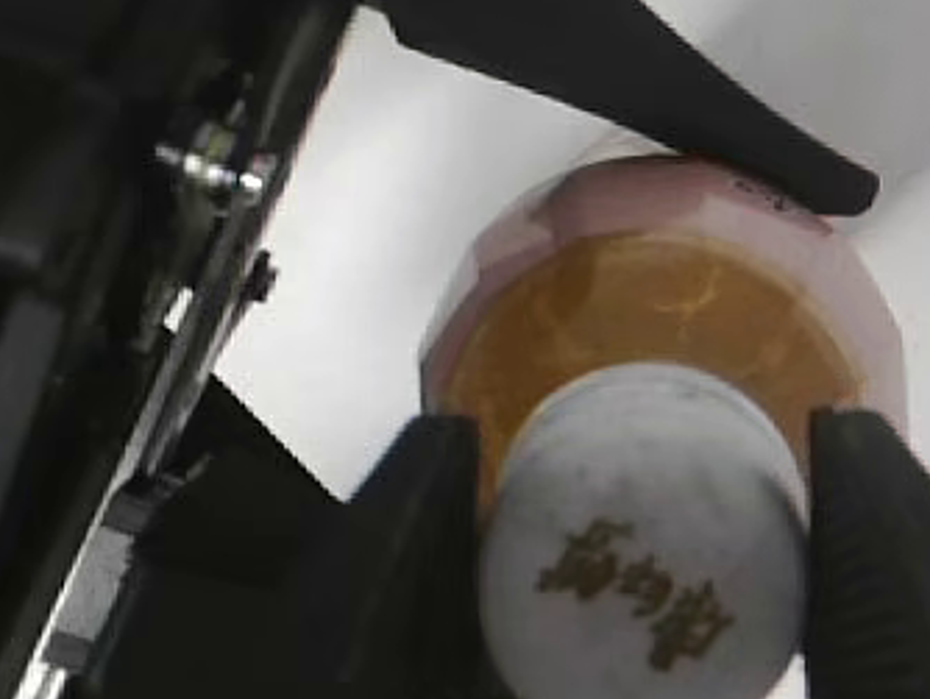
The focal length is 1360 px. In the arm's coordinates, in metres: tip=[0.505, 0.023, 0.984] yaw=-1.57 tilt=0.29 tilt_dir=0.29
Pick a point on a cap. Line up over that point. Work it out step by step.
Cap: pixel (641, 555)
Where the gripper would land: (648, 517)
Gap right in the image ≈ 0.000 m
Gap up in the image ≈ -0.001 m
Image right, in the arm's axes = (cos(yaw), sin(yaw)) = (cos(-1.57), sin(-1.57)) = (0.001, -1.000)
Image up, in the arm's axes = (-sin(yaw), cos(yaw)) = (1.000, 0.001)
Move = gap right × image right + gap up × image up = 0.000 × (0.001, -1.000) + (-0.001) × (1.000, 0.001) = (-0.001, 0.000) m
Target = tip + move = (0.505, 0.023) + (-0.001, 0.000) = (0.504, 0.023) m
Length of the move = √((-0.001)² + 0.000²) = 0.001 m
Already lined up (within 0.02 m)? 0.001 < 0.02, so yes
